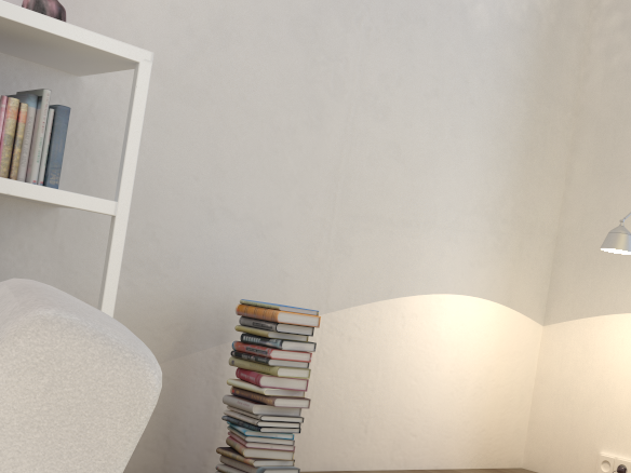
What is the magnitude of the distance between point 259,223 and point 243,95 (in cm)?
50

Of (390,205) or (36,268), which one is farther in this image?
(390,205)

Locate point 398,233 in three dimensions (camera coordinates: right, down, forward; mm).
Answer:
(376, -12, 4347)

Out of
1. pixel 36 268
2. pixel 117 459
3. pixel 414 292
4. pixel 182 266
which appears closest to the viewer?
pixel 117 459

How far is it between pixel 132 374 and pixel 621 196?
428cm

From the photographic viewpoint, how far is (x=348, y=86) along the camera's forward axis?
4.11m

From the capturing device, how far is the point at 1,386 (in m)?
0.95

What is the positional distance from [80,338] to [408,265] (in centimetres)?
349

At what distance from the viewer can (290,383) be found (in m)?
3.41

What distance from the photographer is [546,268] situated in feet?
16.7

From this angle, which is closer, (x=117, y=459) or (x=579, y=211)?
(x=117, y=459)

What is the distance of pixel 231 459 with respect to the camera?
3466 mm

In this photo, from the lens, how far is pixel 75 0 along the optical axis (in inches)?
131

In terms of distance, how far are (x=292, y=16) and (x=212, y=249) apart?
3.25ft

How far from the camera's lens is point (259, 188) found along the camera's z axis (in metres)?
3.84

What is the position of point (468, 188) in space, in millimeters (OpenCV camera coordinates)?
(744, -234, 4646)

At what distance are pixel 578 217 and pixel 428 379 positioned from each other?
1.28 metres

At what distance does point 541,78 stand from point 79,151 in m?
2.61

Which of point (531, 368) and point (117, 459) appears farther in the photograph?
point (531, 368)

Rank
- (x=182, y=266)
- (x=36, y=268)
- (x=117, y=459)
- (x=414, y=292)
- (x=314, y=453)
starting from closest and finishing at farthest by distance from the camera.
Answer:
1. (x=117, y=459)
2. (x=36, y=268)
3. (x=182, y=266)
4. (x=314, y=453)
5. (x=414, y=292)

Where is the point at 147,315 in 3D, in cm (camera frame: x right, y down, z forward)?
(-61, 29, 354)

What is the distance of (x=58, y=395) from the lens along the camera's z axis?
3.16 feet

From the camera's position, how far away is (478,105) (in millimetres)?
4661
